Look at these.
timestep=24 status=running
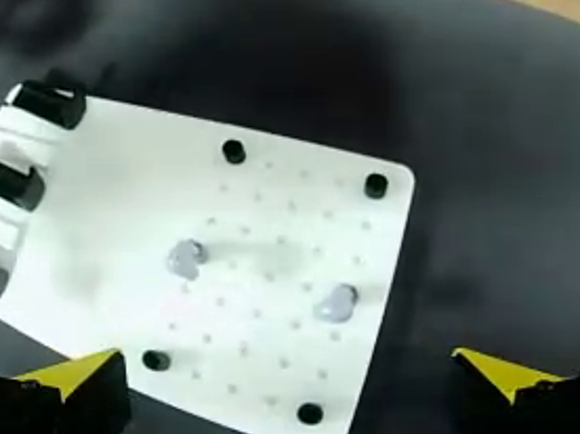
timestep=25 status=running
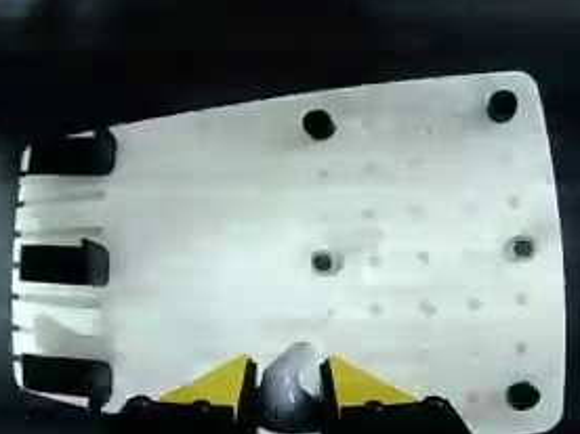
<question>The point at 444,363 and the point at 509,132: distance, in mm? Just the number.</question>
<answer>100</answer>
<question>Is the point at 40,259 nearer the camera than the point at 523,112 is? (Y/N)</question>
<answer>N</answer>
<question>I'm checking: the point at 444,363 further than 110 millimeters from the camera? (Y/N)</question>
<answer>Y</answer>
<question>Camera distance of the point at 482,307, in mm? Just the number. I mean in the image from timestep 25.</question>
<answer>165</answer>
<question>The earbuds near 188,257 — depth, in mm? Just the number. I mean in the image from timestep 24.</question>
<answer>204</answer>
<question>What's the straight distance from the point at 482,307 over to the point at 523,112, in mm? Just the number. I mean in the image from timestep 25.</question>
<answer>85</answer>
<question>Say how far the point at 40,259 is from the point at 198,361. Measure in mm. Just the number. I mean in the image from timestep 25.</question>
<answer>97</answer>
